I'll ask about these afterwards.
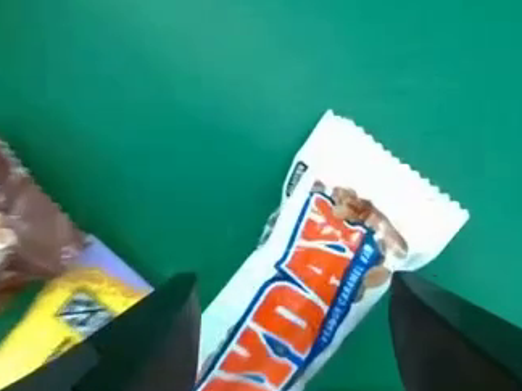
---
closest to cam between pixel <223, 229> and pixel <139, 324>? pixel <139, 324>
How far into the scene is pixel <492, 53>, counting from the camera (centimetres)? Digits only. 13.5
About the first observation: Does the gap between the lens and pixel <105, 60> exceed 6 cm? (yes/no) yes
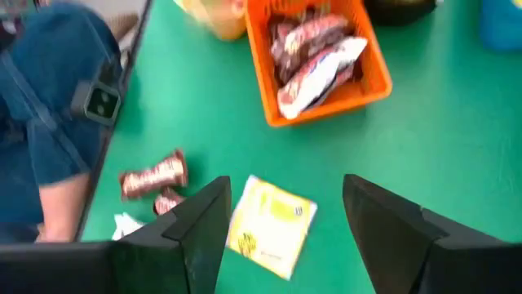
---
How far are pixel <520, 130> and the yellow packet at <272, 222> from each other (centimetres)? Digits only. 24.8
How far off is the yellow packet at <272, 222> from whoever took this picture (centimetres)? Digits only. 27.1
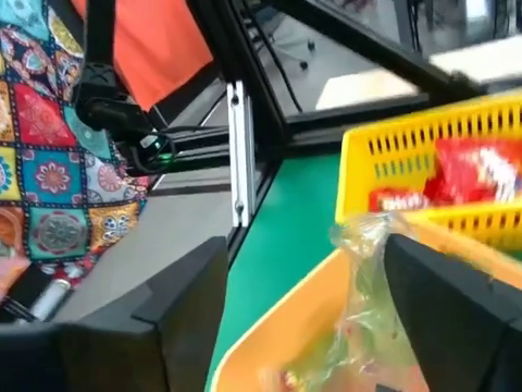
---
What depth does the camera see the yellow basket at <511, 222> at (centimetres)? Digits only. 20.1
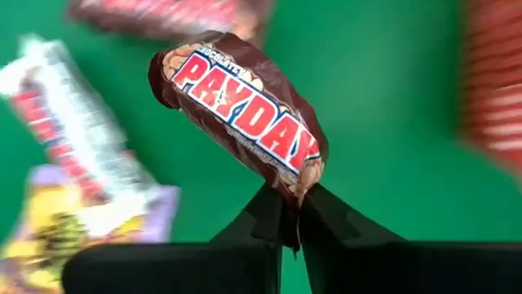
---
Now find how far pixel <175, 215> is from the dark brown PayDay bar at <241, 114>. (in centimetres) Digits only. 10.5
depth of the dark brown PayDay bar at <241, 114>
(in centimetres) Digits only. 8.5
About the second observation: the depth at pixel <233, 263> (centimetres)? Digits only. 28.2
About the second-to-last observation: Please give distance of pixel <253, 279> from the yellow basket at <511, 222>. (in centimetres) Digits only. 19.5
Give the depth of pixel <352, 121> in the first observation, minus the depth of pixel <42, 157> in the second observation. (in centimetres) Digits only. -29.0
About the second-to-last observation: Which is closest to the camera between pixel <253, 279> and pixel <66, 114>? pixel <253, 279>
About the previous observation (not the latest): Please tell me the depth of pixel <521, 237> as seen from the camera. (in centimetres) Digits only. 21.2
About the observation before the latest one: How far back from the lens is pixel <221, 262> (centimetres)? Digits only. 9.2
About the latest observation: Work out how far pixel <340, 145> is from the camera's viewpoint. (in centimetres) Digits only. 16.2
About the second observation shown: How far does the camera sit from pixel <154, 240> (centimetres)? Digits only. 5.8
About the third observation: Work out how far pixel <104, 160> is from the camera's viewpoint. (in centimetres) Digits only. 220.9
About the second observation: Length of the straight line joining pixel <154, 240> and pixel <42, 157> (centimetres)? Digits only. 49.3
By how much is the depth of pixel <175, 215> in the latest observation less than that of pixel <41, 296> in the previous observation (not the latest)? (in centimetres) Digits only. 166.7
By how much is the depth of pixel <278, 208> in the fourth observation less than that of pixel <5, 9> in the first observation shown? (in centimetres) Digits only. 5.5
